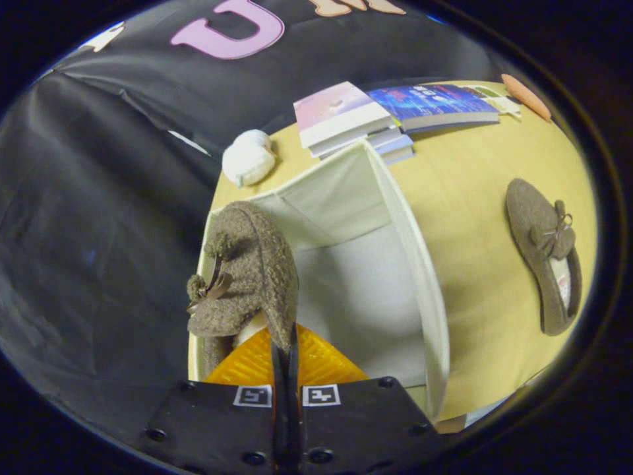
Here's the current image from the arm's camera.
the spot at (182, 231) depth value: 60.9 centimetres
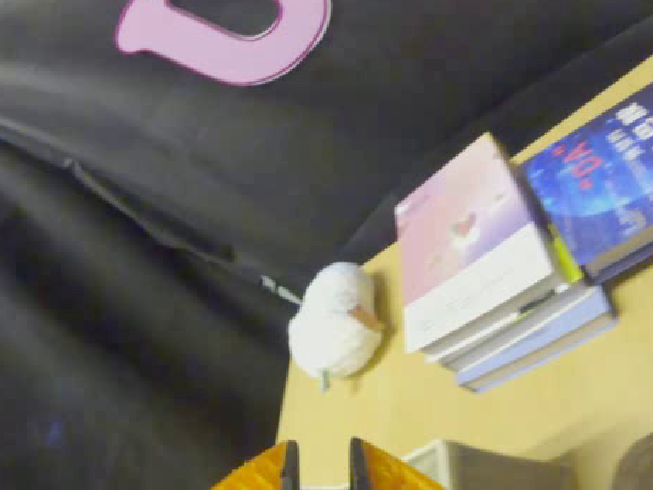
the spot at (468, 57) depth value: 60.3 centimetres
